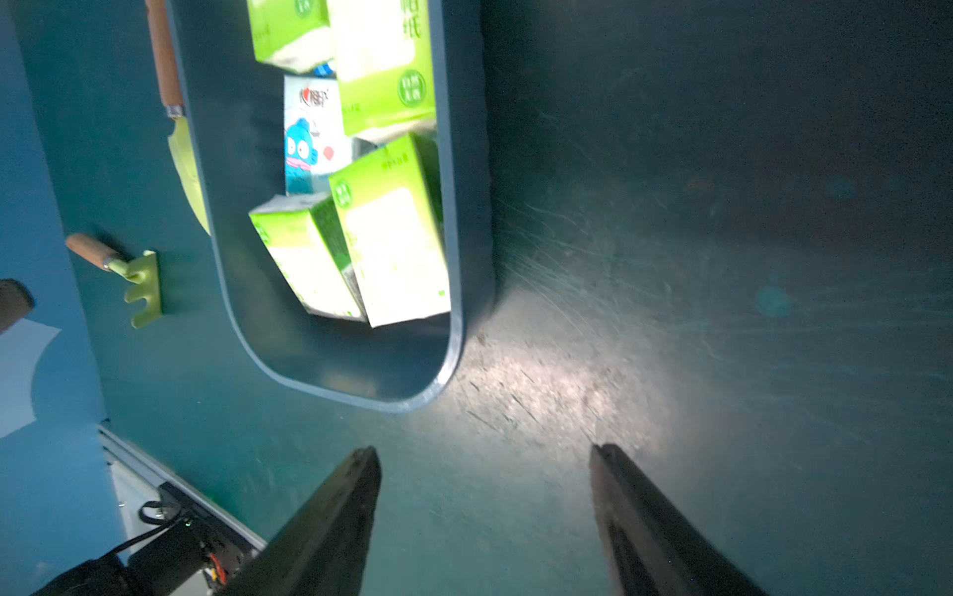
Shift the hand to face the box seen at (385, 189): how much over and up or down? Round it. Left: 4 centimeters, then up: 6 centimeters
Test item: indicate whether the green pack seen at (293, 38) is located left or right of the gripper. Left
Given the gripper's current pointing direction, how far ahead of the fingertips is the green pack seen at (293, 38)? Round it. 12 centimeters
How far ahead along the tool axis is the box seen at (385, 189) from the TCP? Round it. 9 centimeters
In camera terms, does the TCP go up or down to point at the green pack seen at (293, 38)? Up
